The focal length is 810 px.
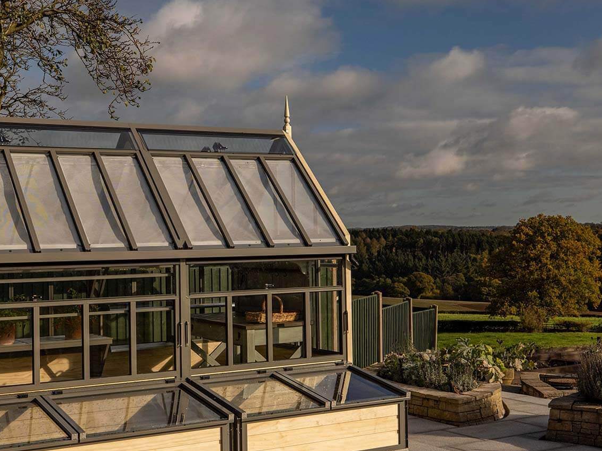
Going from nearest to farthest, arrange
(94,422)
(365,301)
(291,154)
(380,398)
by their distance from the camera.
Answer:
(94,422)
(380,398)
(291,154)
(365,301)

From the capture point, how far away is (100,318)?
11.8m

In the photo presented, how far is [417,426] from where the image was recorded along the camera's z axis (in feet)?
40.8

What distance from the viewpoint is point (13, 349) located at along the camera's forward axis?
32.2 ft

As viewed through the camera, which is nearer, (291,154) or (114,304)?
(114,304)

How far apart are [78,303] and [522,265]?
2649 centimetres

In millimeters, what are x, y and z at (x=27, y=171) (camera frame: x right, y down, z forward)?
(-3540, -702, 10345)

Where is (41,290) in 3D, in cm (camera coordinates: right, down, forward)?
(-441, 110, 1361)

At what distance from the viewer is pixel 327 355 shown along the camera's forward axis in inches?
460

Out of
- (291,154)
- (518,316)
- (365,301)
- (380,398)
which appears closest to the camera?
(380,398)

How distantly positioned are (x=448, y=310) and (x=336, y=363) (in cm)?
2760

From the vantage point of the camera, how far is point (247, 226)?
36.2ft

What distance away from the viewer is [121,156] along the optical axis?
1118cm

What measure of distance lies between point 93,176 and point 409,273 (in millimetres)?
27425

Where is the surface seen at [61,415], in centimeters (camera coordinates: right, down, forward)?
(-263, 208, 879)

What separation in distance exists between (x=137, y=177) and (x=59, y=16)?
822cm

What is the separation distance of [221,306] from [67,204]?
10.7 ft

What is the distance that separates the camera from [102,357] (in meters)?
10.9

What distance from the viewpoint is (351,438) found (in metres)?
10.2

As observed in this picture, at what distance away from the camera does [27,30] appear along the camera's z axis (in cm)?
1752

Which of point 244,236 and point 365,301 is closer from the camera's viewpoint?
point 244,236

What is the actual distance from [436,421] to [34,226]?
22.8ft

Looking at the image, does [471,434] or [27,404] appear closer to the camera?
[27,404]
